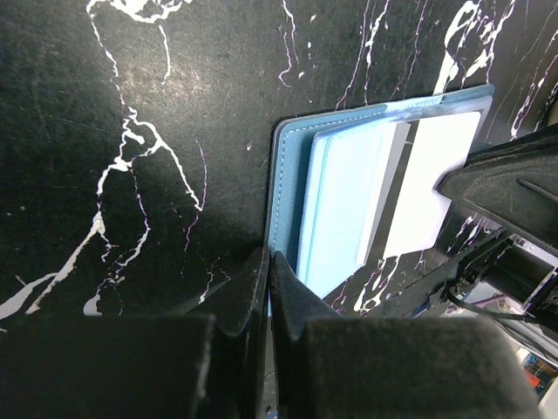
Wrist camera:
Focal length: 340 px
In camera coordinates, the spot at pixel (451, 210) has a depth of 10.7 inches.
Of the spot at pixel (44, 252) and the spot at pixel (551, 272), the camera is closer to the spot at pixel (44, 252).
The spot at pixel (141, 43) sits 3.1 inches from the camera.
Between the spot at pixel (93, 71) and the spot at pixel (324, 250), the object deeper in the scene is the spot at pixel (324, 250).
The spot at pixel (309, 54) lies at roughly 4.3 inches from the camera.
Taking depth into account, the spot at pixel (141, 43) and the spot at pixel (324, 250) are 4.4 inches apart.
